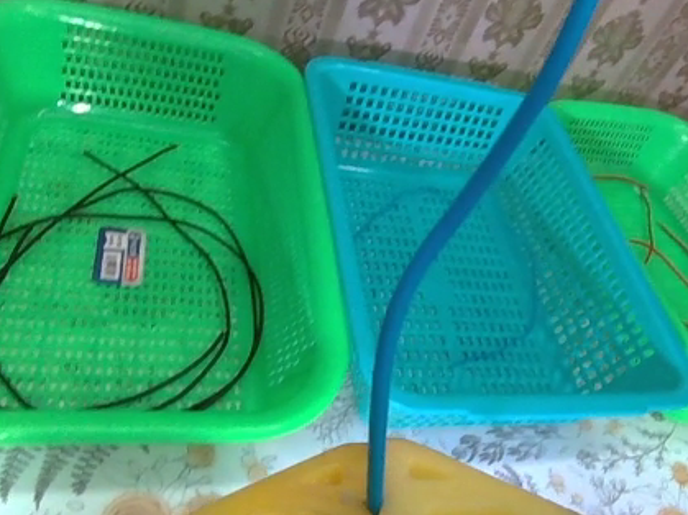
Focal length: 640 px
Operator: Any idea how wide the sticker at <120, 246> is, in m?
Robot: Probably around 0.035 meters.
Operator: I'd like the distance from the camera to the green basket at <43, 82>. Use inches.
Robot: The camera is 21.3 inches from the green basket at <43, 82>.
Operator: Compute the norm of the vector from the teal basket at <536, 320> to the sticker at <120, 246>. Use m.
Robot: ~0.366 meters
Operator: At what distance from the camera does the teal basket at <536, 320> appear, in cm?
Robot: I'd estimate 59.0 centimeters.
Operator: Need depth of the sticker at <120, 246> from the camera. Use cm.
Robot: I'd estimate 49.2 centimeters.
